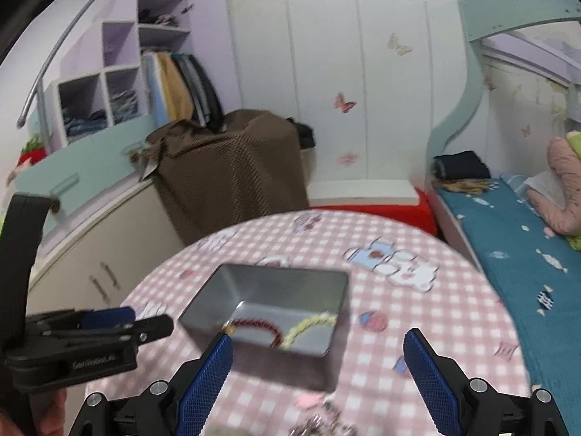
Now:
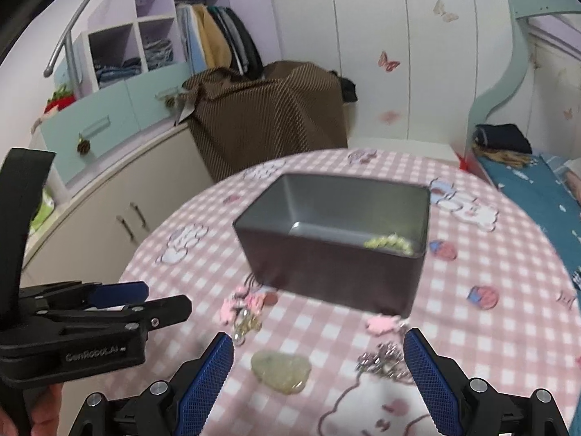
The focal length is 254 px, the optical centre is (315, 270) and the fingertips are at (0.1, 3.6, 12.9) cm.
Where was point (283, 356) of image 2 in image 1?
[229, 428]
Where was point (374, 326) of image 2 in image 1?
[302, 402]
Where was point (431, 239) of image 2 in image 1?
[363, 311]
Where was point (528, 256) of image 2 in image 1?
[465, 312]
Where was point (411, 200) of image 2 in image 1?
[334, 284]
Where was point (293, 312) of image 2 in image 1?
[236, 391]
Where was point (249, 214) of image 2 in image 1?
[192, 310]
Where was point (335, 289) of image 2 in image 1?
[272, 368]
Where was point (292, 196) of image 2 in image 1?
[233, 281]
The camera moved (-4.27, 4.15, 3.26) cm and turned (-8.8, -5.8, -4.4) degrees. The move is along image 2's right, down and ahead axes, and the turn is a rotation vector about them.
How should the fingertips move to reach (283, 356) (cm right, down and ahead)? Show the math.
Match in image 1: (229, 428)
Lens distortion: too large to triangulate
Depth: about 18.3 cm
Right of the camera: about -2.4 cm
Down from the camera: about 6.4 cm
Offset = (right, down, depth) - fingertips = (-2.4, 6.4, 18.3) - (0.1, 3.6, 12.9) = (-2.5, 2.8, 5.4) cm
Is that point where the fingertips would close? no
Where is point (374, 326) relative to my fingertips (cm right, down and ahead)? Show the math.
Match in image 1: (302, 402)
Lens distortion: too large to triangulate
Depth: about 18.7 cm
Right of the camera: about 4.5 cm
Down from the camera: about 4.2 cm
Offset = (right, down, depth) - fingertips = (4.5, 4.2, 18.7) - (0.1, 3.6, 12.9) = (4.4, 0.6, 5.8) cm
Is that point where the fingertips would close? no
